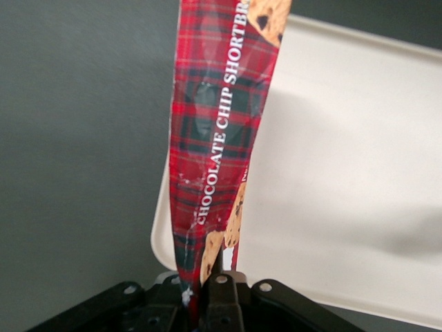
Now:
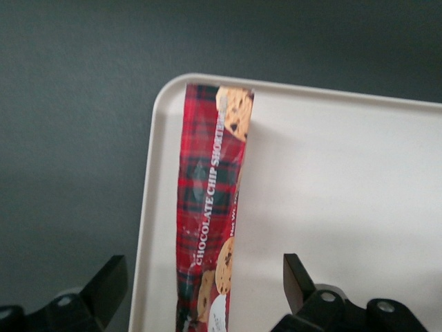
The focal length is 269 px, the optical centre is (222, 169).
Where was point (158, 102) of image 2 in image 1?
hidden
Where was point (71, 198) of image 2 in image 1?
[112, 106]
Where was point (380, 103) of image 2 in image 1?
[398, 50]
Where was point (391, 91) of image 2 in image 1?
[409, 40]
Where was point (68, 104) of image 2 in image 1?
[115, 19]
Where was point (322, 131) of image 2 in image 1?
[340, 70]
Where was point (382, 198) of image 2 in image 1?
[383, 137]
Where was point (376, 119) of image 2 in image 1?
[391, 65]
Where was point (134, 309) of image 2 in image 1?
[159, 206]
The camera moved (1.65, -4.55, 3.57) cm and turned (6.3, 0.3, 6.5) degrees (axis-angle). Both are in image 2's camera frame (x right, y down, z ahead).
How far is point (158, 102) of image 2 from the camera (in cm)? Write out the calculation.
Match in image 1: hidden, so can't triangulate
Depth by eye ≈ 22.5 cm
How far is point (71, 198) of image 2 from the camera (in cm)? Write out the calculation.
Match in image 1: (112, 106)
Lens distortion: small
Corrected for the turn = (112, 106) rotated by (-6.3, -0.3, -6.5) degrees = (108, 149)
Disparity in y = 149 - 198 = -49 px
Pixels from centre = 149 - 169 = -20 px
Depth = (focal length * move down - pixels from centre * move ahead) / disparity = (269 * (-4.55) - (-20) * 3.57) / (-49) = (-1223.95 - (-71.4)) / (-49) = -1152.55 / (-49) = 23.5 cm
